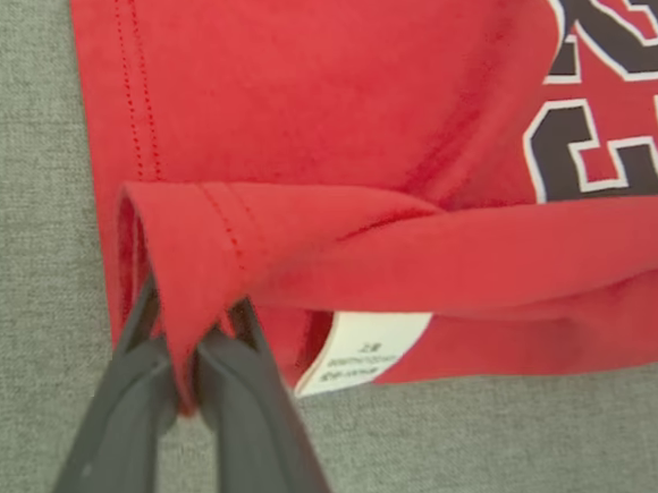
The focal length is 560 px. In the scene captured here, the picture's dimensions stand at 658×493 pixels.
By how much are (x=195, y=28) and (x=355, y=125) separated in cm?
5.2

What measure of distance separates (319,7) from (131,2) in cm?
5.5

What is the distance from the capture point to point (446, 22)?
17.7cm

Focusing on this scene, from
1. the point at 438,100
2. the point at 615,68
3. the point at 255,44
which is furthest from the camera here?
the point at 615,68

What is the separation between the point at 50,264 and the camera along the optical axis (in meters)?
0.124

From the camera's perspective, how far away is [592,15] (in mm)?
196

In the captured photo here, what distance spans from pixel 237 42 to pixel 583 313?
4.52 inches

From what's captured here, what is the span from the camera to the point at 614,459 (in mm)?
184

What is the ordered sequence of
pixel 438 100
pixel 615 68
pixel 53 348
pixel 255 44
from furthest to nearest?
pixel 615 68 > pixel 438 100 > pixel 255 44 > pixel 53 348

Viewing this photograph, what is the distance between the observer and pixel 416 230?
5.02 inches

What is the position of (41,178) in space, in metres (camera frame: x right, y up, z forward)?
(-0.071, 0.016, 0.125)

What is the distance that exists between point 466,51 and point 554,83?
0.094 ft

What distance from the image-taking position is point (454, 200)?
0.543 feet

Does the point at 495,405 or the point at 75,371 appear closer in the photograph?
the point at 75,371

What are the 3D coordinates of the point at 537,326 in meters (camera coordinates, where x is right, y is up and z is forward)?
(0.052, -0.021, 0.163)

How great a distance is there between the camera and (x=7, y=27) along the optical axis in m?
0.127

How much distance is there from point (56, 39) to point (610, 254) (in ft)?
0.483

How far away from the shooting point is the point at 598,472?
0.182m

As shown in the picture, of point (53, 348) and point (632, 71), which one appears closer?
point (53, 348)

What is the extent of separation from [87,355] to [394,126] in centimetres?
10.5

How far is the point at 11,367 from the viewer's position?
0.118 m

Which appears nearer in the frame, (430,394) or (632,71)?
(430,394)

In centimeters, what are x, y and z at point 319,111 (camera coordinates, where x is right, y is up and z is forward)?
(-0.3, 3.8, 15.7)
